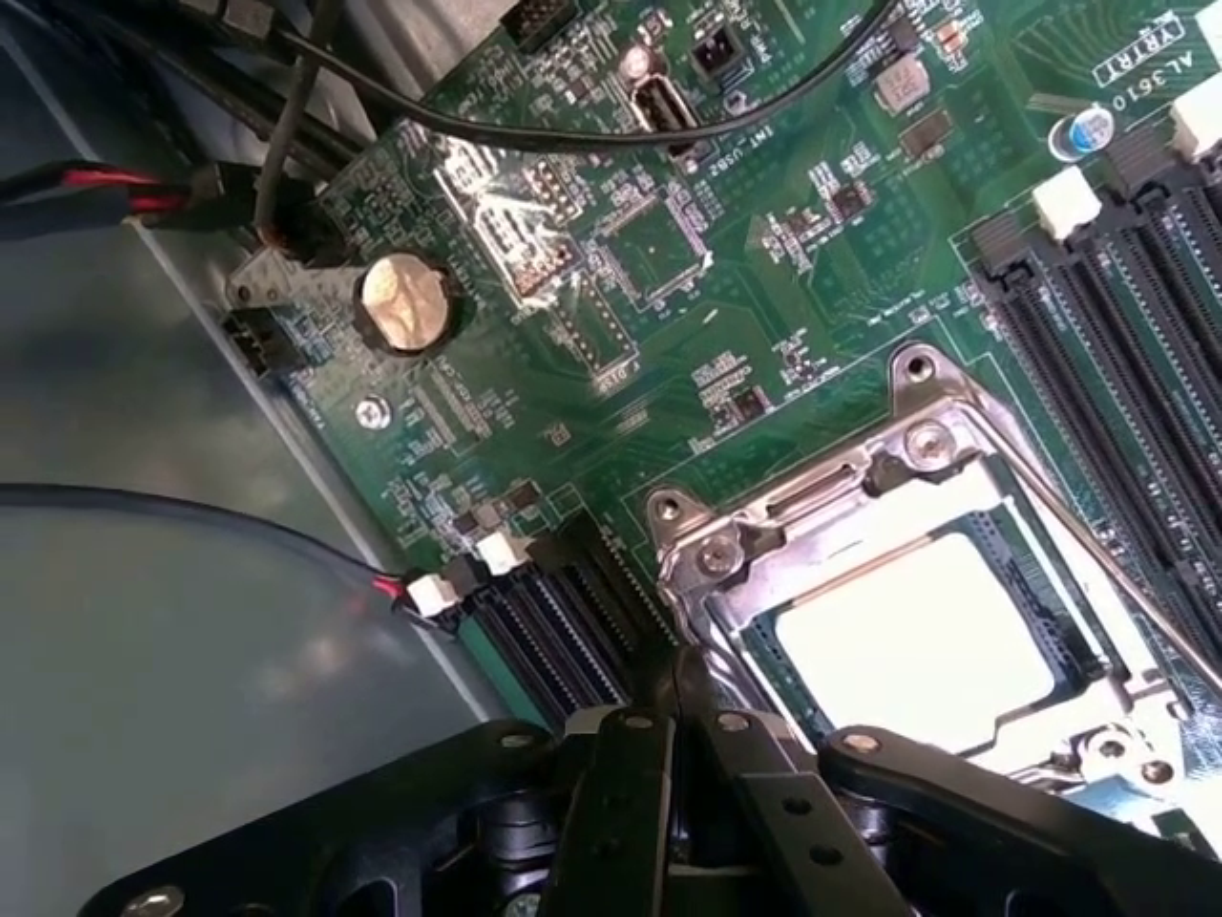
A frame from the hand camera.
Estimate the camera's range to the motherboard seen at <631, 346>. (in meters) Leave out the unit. 0.153
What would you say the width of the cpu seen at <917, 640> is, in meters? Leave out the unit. 0.043
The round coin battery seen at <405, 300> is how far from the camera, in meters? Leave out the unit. 0.157
